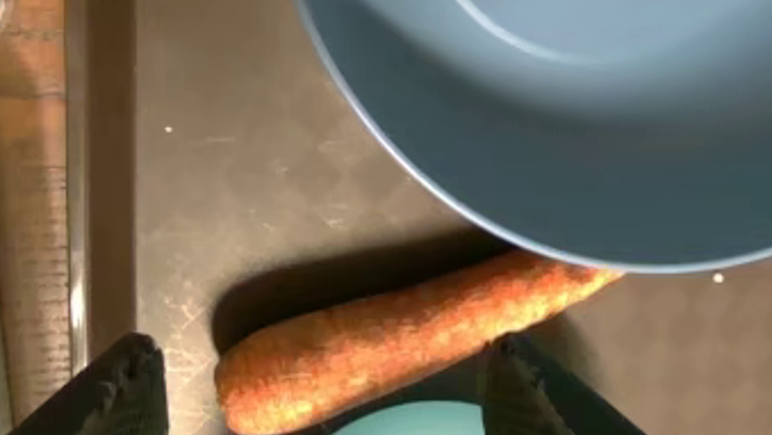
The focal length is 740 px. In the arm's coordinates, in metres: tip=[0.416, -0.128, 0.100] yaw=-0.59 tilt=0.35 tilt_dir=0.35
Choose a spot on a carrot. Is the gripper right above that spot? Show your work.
Carrot: at (324, 360)
Spot straight below the gripper: (230, 169)
Error right in the image ≈ 0.020 m
Error up in the image ≈ -0.043 m
Image right, in the arm's axes = (cos(yaw), sin(yaw)) = (cos(-0.59), sin(-0.59)) = (0.831, -0.556)
Image up, in the arm's axes = (-sin(yaw), cos(yaw)) = (0.556, 0.831)
Move = error right · image right + error up · image up = 0.020 · (0.831, -0.556) + (-0.043) · (0.556, 0.831) = (-0.007, -0.047) m
Goal = tip + move = (0.416, -0.128) + (-0.007, -0.047) = (0.409, -0.175) m
Distance to move = √((-0.007)² + (-0.047)²) = 0.048 m
Lined up (within 0.02 m)? 0.048 ≥ 0.02, so no
